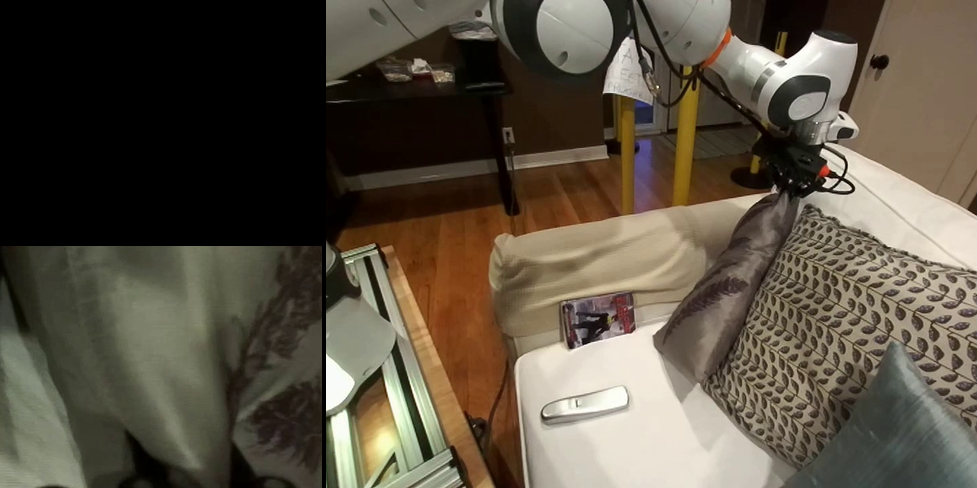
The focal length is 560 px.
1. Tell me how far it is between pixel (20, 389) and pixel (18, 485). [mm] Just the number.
37
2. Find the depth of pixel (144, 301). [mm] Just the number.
139
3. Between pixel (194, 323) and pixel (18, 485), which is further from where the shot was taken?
pixel (18, 485)
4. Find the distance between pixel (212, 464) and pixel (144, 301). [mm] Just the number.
43
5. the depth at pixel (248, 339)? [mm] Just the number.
157
